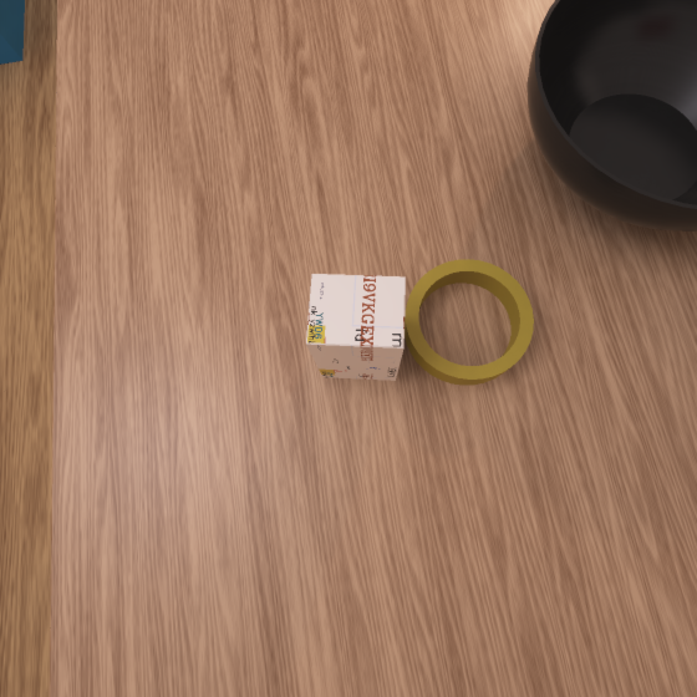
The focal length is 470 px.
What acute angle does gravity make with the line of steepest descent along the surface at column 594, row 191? 12 degrees
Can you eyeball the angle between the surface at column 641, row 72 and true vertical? 55 degrees
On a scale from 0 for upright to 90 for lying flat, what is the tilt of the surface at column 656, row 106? 89 degrees
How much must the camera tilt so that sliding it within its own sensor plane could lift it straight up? 75 degrees
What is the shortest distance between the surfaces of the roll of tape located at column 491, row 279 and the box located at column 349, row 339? 0.5 cm
